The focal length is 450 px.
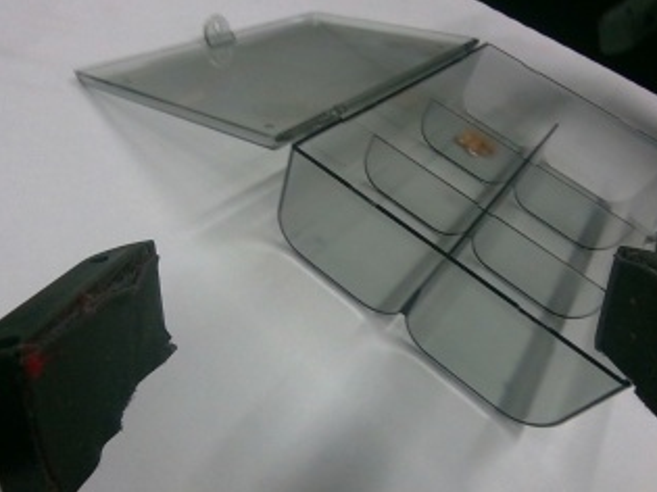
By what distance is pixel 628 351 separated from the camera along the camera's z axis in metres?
0.081

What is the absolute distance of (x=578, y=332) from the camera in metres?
0.187

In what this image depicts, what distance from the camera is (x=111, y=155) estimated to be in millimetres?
189

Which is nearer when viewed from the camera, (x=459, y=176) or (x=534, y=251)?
(x=534, y=251)

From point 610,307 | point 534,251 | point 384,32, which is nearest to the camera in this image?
point 610,307

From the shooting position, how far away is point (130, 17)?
0.266m

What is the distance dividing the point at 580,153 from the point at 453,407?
191mm

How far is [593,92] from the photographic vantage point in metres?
0.386

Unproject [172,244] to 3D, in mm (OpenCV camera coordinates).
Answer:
(-57, 0, 167)

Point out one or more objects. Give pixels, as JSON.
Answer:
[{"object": "box", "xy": [480, 234]}]

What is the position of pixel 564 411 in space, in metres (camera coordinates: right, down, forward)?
(0.072, 0.051, 0.136)

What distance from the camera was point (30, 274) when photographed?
0.478 ft

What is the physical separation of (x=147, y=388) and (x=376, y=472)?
0.071m

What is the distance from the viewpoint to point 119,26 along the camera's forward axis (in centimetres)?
25.7

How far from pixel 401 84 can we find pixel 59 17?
0.626 ft

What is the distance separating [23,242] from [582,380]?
0.590 feet

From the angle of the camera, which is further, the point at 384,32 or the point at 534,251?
the point at 384,32

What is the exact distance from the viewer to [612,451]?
157 millimetres
